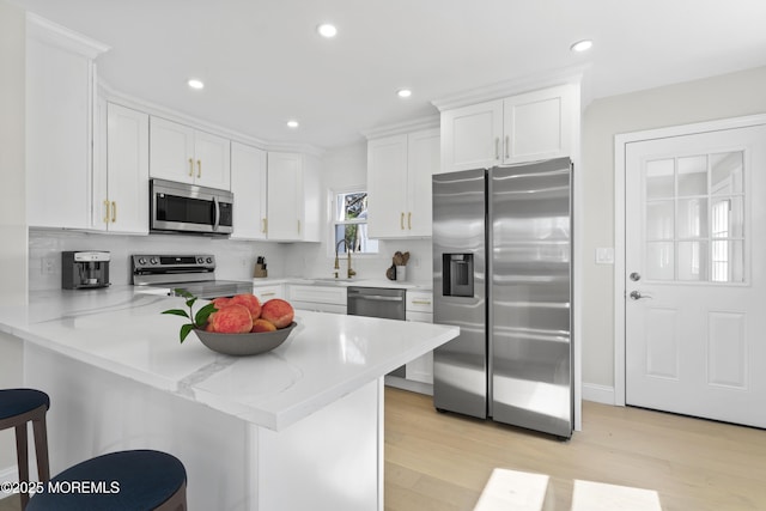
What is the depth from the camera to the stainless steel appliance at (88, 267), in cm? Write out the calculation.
Edges: (61, 269), (109, 269)
Physical size across the view: about 34.8 cm
Size in pixels = 109 - 61 = 48 px
Focal length: about 380 px
Depth = focal length * physical size / size in pixels = 380 * 34.8 / 48 = 275.5 cm
